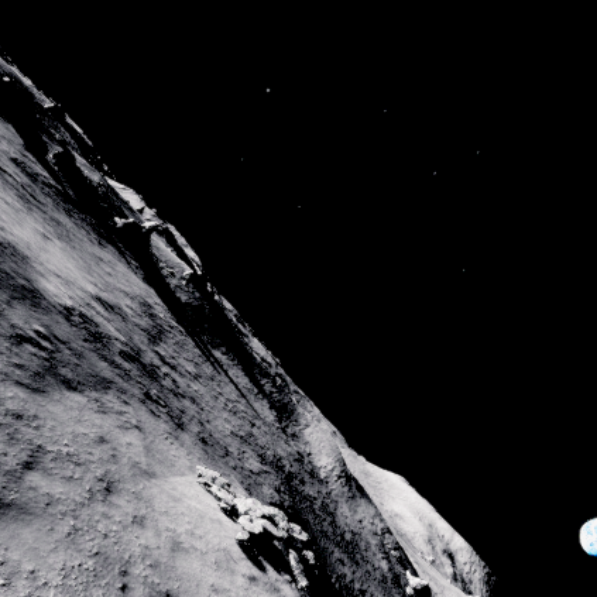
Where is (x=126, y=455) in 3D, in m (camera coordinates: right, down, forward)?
(-4.85, 4.41, 12.00)

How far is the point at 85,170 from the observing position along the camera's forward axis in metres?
58.2

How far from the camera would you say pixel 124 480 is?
35.5 ft

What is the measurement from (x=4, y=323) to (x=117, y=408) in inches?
178

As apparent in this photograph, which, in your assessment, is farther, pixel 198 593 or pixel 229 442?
pixel 229 442

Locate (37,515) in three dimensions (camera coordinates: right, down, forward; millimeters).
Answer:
(-4602, 3831, 7320)

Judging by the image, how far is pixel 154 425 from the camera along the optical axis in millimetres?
16750

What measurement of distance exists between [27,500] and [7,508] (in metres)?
0.54

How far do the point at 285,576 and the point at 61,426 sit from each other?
860cm

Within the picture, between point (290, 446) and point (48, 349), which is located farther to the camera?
point (290, 446)

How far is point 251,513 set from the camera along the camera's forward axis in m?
15.0

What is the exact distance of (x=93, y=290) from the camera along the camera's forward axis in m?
27.4

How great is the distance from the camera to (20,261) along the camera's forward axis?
16581 millimetres

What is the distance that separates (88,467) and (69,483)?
1031 millimetres

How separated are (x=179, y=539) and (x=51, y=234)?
85.7 ft

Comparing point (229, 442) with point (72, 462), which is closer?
point (72, 462)

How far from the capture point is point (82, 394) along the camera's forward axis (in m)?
12.8

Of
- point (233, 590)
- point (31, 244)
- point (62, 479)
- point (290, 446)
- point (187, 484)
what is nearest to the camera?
point (62, 479)

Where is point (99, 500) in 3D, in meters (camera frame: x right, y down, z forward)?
(-4.37, 4.42, 9.23)

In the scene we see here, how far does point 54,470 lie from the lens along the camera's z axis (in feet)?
28.5

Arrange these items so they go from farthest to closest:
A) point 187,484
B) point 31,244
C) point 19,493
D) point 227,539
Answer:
point 31,244 > point 187,484 > point 227,539 > point 19,493

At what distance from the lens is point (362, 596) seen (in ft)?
127

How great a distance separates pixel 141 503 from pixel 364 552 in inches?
1876
